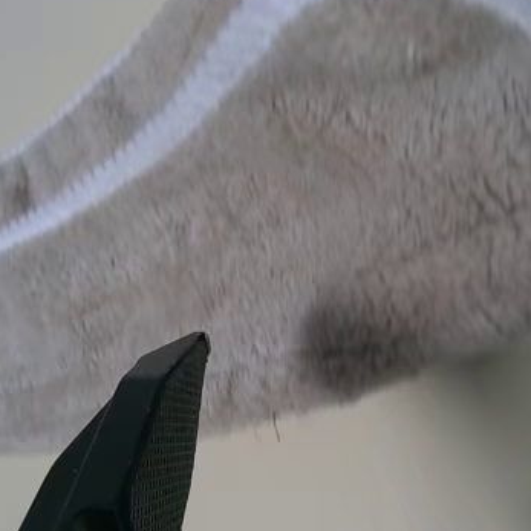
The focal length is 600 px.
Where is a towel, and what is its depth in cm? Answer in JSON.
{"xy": [386, 159], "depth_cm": 14.4}
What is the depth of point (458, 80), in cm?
13.6
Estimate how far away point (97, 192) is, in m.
0.216
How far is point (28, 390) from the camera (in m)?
0.245
